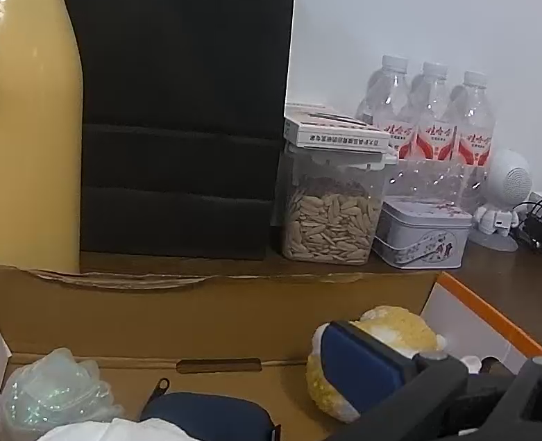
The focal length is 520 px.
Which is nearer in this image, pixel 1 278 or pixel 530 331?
pixel 1 278

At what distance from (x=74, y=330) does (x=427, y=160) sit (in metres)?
0.481

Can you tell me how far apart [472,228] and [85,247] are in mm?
527

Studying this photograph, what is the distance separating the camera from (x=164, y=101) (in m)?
0.480

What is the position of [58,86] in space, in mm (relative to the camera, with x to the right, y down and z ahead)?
(-149, -96, 338)

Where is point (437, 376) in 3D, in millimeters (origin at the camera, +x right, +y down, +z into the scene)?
(34, 30, 95)

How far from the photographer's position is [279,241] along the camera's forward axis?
1.929 feet

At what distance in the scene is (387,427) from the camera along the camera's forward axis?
0.254 feet

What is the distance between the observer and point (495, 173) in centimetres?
66.8

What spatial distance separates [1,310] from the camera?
0.287 meters

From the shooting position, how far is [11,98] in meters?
0.308

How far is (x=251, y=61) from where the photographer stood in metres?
0.479

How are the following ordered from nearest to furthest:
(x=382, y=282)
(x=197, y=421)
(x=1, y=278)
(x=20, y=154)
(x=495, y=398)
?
(x=495, y=398) < (x=197, y=421) < (x=1, y=278) < (x=20, y=154) < (x=382, y=282)

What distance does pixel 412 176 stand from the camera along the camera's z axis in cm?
63.4

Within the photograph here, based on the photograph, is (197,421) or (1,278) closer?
(197,421)

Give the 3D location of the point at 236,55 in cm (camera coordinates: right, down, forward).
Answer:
(-3.0, -15.6, 47.6)

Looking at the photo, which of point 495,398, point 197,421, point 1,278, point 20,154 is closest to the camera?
point 495,398

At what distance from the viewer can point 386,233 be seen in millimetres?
580

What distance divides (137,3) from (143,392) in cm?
34.8

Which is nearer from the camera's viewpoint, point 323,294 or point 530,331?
point 323,294

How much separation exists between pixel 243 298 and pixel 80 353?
0.369 ft

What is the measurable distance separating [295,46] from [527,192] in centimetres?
38.5

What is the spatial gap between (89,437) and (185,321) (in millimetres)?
137
